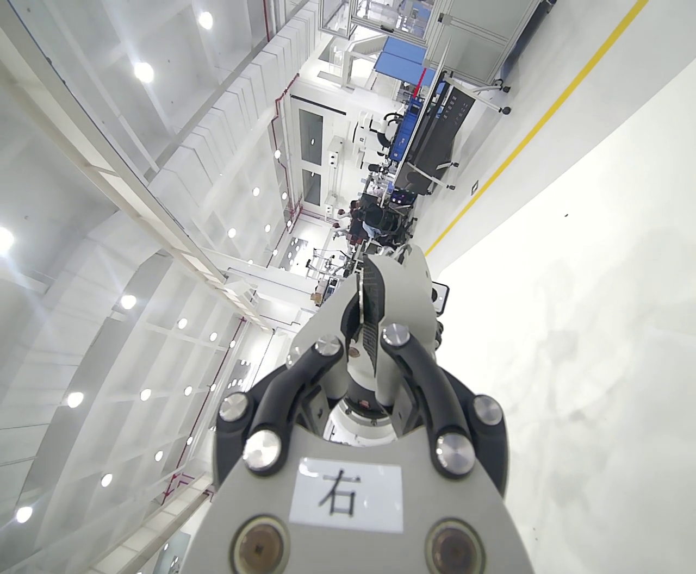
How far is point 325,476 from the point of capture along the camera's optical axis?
2.50 inches

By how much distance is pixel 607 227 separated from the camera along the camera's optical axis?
0.27m

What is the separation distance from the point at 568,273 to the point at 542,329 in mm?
75

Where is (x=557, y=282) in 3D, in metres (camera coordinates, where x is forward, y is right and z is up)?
(0.319, 0.273, -0.013)

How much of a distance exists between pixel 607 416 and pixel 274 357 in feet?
23.83

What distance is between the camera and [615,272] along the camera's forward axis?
0.809 feet

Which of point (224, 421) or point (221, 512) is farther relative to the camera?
point (224, 421)

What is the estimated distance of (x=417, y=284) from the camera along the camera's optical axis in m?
0.13

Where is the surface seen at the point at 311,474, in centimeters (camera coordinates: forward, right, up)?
(6.4, -0.8, -5.1)

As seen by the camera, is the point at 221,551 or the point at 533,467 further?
the point at 533,467

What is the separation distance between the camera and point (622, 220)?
25.4 cm

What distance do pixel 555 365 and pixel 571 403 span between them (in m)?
0.05

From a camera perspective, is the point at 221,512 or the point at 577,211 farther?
the point at 577,211

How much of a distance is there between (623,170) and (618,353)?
0.20m

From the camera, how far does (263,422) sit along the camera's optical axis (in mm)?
74

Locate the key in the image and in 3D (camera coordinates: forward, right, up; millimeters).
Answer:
(360, 308), at (134, 9, -18)

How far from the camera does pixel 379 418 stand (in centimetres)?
19.9

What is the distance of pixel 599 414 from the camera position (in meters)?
0.22
